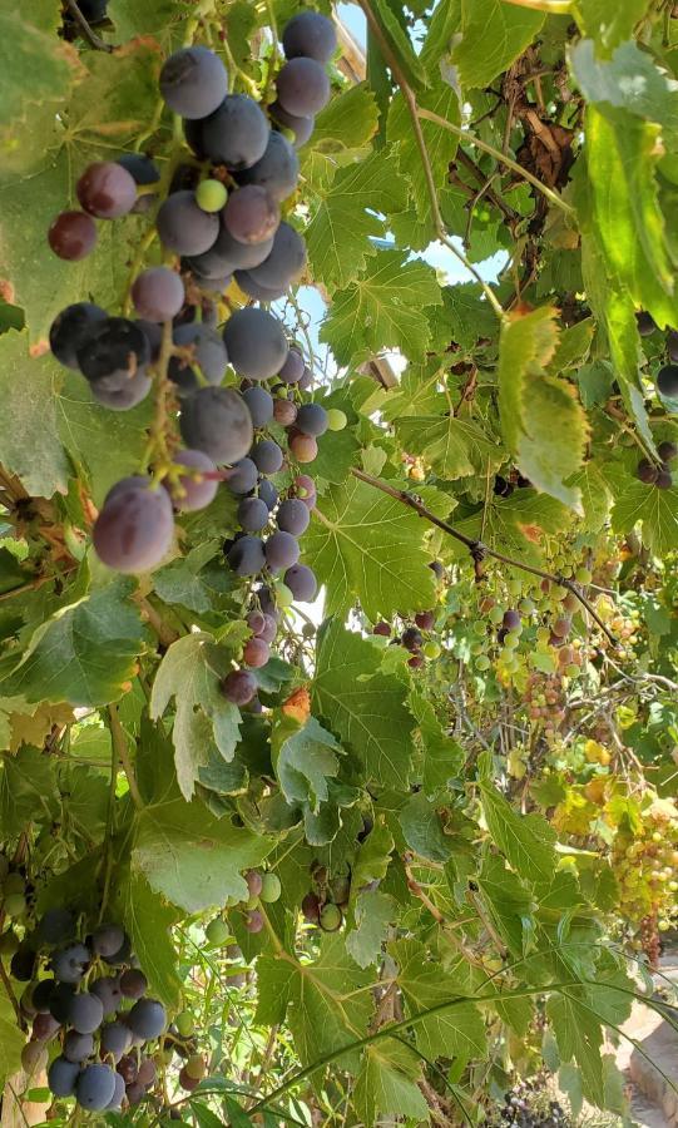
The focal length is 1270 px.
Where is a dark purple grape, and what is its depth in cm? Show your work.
Position in the image: (133, 528)
Opposite edges: (114, 565), (156, 490)
Span in the image = √((156 − 114)² + (565 − 490)²) = 86 px
Actual span ≈ 1.9 cm
Depth = focal length × actual span ÷ span in the image = 1270 × 1.9 ÷ 86 = 28.1 cm
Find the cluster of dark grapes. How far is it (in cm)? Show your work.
Position in the image: (194, 347)
Opposite edges: (219, 62), (234, 568)
Span in the image = √((234 − 219)² + (568 − 62)²) = 506 px
Actual span ≈ 12.7 cm
Depth = focal length × actual span ÷ span in the image = 1270 × 12.7 ÷ 506 = 31.9 cm
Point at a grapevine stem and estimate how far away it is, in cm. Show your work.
Position in the image: (481, 547)
Opposite edges: (354, 469), (617, 642)
Span in the image = √((617 − 354)² + (642 − 469)²) = 315 px
Actual span ≈ 18.0 cm
Depth = focal length × actual span ÷ span in the image = 1270 × 18.0 ÷ 315 = 72.6 cm
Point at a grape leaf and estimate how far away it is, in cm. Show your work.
Position in the image: (362, 703)
Opposite edges: (325, 623), (404, 787)
Span in the image = √((404 − 325)² + (787 − 623)²) = 182 px
Actual span ≈ 9.1 cm
Depth = focal length × actual span ÷ span in the image = 1270 × 9.1 ÷ 182 = 63.5 cm
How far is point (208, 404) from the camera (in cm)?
30.6
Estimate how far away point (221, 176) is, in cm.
31.8
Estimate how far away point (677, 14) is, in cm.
60.7
